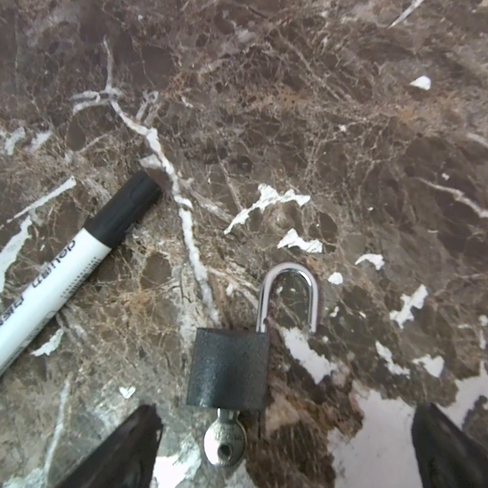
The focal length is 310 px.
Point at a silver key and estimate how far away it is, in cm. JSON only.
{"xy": [226, 434], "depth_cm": 12.2}
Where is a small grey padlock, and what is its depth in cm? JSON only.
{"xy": [228, 369], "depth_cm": 12.3}
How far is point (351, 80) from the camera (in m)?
0.178
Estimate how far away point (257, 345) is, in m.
0.128
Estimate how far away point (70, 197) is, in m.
0.171
